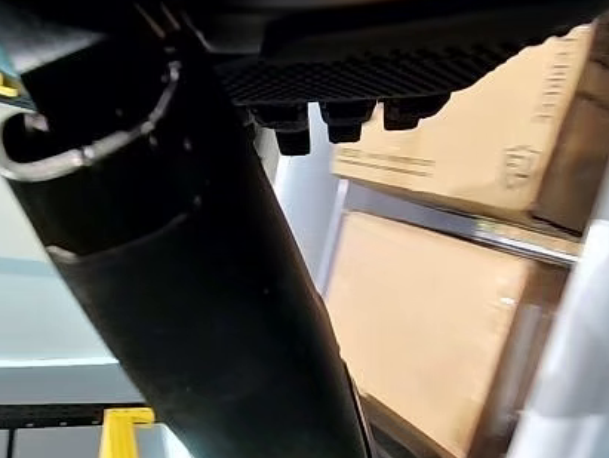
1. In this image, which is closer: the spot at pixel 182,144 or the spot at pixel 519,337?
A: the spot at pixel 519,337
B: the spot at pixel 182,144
B
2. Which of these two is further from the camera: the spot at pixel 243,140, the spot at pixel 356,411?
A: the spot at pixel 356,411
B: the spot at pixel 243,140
A
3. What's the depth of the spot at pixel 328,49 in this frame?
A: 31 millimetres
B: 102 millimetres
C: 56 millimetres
C
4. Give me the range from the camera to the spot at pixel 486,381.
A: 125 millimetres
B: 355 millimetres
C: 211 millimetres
B
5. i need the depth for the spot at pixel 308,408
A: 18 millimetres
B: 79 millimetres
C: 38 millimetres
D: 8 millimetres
B
